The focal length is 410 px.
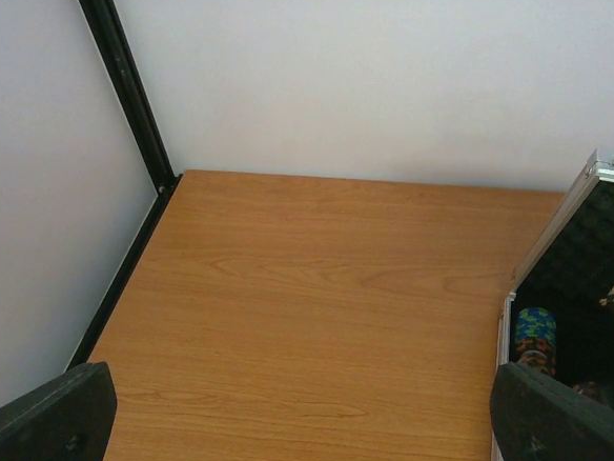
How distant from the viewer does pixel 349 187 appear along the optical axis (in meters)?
0.667

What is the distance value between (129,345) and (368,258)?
1.059ft

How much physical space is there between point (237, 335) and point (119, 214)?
28.5cm

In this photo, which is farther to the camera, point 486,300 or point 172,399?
point 486,300

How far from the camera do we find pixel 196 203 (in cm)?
65.0

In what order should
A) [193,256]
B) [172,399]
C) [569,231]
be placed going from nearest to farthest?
[569,231] → [172,399] → [193,256]

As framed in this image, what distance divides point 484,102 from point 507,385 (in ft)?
1.804

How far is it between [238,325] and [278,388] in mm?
95

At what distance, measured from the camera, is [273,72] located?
56.5cm

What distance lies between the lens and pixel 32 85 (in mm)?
438

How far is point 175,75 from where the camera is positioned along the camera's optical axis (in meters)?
0.587

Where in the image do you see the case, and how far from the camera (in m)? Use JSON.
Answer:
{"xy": [598, 248], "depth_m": 0.381}

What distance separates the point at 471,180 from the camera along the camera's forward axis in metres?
0.657

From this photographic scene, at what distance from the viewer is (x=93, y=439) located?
85 mm

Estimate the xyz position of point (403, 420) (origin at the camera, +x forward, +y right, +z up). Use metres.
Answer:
(0.417, 0.099, -0.195)

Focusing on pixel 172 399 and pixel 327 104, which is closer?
pixel 172 399

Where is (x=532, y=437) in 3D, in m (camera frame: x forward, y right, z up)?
(0.079, 0.044, -0.040)

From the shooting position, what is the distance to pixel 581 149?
0.591 m
